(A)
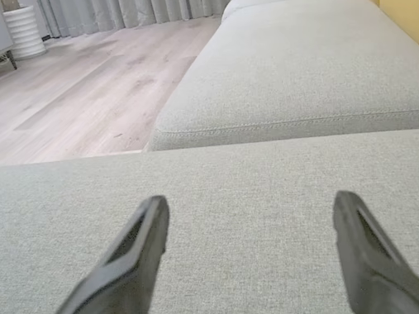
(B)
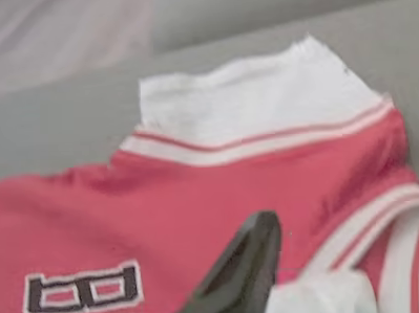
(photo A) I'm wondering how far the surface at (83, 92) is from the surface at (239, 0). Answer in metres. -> Approximately 0.95 meters.
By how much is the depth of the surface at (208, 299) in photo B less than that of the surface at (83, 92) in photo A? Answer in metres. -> 2.17 meters.
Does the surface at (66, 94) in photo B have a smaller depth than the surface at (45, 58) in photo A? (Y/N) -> Y.
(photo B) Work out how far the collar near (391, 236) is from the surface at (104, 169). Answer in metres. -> Approximately 0.17 meters.
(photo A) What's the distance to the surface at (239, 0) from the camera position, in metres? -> Approximately 2.00 meters.
